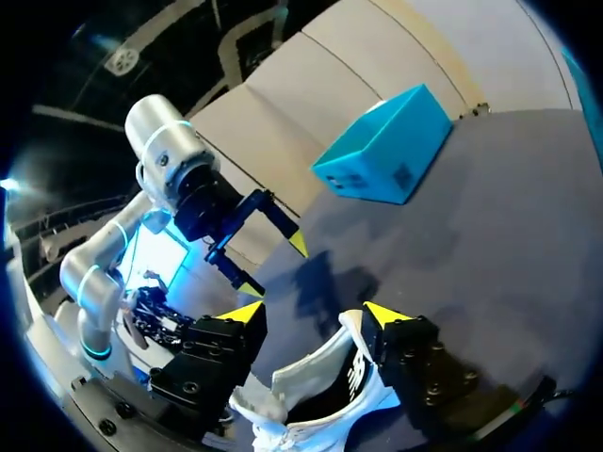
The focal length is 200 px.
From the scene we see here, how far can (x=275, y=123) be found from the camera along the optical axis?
1.62 meters

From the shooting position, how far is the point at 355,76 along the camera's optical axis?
145.0cm

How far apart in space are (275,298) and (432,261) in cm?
45.5

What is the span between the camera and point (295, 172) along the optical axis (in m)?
1.68

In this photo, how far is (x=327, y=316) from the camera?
34.5cm

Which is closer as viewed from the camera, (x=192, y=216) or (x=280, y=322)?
(x=192, y=216)

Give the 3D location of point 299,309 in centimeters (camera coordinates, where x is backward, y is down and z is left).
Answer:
(-43.1, 17.9, 3.6)

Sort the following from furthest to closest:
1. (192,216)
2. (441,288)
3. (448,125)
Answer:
(448,125)
(441,288)
(192,216)

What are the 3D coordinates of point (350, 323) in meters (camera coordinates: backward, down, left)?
(-0.139, 0.071, -0.027)

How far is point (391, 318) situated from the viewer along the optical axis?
0.08 meters

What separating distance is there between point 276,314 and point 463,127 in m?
0.69

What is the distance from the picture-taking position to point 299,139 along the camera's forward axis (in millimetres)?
1718

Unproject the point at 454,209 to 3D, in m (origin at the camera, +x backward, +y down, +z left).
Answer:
(-0.259, -0.035, -0.223)

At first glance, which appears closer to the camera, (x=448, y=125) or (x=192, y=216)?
(x=192, y=216)

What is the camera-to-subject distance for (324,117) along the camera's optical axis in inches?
66.29

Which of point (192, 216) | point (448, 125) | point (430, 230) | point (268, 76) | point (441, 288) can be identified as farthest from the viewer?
point (268, 76)

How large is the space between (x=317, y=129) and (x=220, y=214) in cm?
181.8

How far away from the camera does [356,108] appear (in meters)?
1.63

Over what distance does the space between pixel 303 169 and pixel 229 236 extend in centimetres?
157.2

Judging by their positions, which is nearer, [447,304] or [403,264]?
[447,304]

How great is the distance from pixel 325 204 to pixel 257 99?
152.9cm

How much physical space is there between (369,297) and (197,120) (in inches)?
70.92

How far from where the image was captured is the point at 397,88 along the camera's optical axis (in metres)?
1.43
